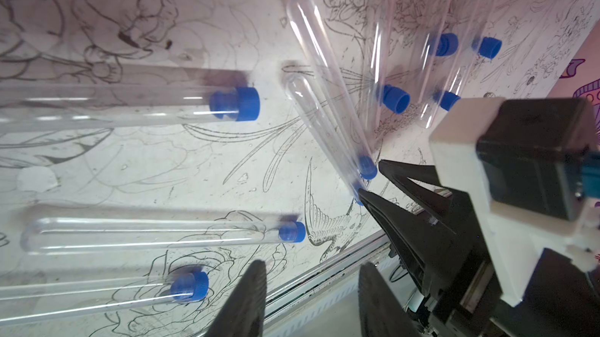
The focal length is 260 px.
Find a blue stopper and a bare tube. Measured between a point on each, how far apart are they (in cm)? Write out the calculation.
Blue stopper: pixel (396, 100), depth ≈ 17.7 cm
Bare tube: pixel (51, 234), depth ≈ 11.1 cm
Offset in the image plane ≈ 18.2 cm
Depth offset = 17.7 - 11.1 = 6.6 cm
Straight-line distance = √(offset in the image plane² + depth offset²) = √(18.2² + 6.6²) = 19.4 cm
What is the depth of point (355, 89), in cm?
17.6
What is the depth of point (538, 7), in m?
0.278
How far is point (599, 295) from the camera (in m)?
0.121
